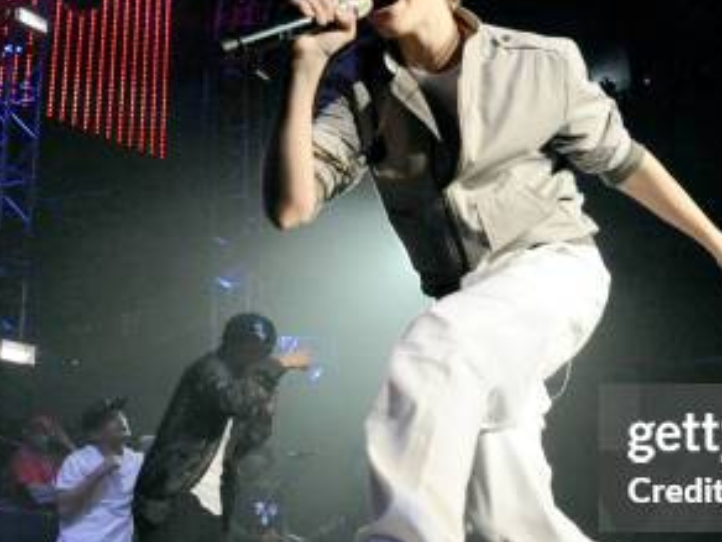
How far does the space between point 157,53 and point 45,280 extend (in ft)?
10.3

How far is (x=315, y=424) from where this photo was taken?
1131 cm

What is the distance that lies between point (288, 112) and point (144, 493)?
2789mm

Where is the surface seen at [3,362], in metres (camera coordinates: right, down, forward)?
(-3.13, 0.81, 9.78)

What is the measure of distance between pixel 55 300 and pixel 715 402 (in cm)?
720

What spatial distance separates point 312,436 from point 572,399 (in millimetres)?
2770

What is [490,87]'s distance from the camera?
198 centimetres

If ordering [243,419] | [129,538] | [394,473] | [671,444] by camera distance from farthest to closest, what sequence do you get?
[671,444]
[129,538]
[243,419]
[394,473]

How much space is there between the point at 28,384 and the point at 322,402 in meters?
2.95

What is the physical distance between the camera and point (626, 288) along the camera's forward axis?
10.9 meters

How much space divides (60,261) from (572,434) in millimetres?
6035

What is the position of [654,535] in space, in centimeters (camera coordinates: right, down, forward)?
(253, 229, 903)

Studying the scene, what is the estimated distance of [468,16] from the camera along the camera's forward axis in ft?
6.96

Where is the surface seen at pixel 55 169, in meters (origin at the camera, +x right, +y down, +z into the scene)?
(-3.43, -1.14, 12.56)

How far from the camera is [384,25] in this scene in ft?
6.64

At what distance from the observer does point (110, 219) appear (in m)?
12.8

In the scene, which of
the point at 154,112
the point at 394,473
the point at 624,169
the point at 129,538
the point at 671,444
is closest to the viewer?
the point at 394,473

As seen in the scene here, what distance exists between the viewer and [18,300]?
10.0m

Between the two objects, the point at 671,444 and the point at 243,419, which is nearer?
the point at 243,419

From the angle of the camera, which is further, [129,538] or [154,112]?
[154,112]

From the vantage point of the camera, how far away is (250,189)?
11.7 meters

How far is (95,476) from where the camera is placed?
5621 mm

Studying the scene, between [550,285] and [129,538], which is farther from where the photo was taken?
[129,538]
